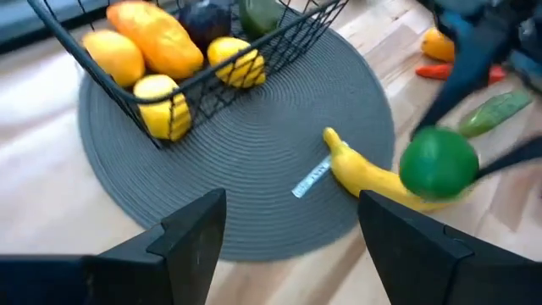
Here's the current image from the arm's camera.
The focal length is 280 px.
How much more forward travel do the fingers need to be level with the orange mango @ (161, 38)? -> roughly 8.4 inches
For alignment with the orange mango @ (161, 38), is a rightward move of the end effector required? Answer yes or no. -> no
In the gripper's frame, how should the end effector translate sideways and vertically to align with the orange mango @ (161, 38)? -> left by 5.0 inches, then up by 2.9 inches
